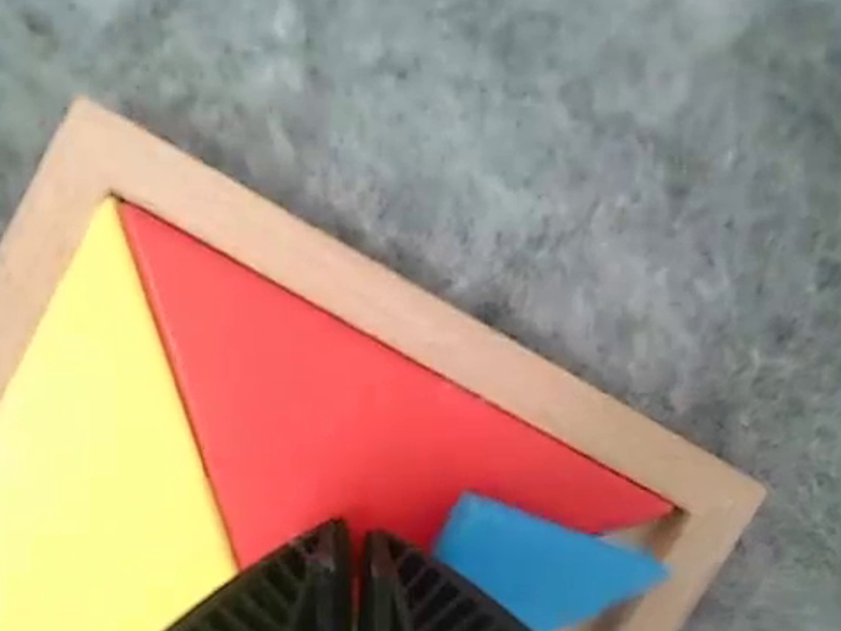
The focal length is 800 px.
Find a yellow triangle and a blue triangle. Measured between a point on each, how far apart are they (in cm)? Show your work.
Yellow triangle: at (80, 536), depth ≈ 12.9 cm
Blue triangle: at (554, 575), depth ≈ 13.1 cm
Gap across the image ≈ 7.7 cm
Depth gap = 13.1 - 12.9 = 0.2 cm
Total distance = √(gap across the image² + depth gap²) = √(7.7² + 0.2²) = 7.7 cm
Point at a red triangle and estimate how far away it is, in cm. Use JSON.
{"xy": [320, 425], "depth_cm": 12.7}
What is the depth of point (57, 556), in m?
0.13
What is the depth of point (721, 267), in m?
0.14
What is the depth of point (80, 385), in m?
0.12
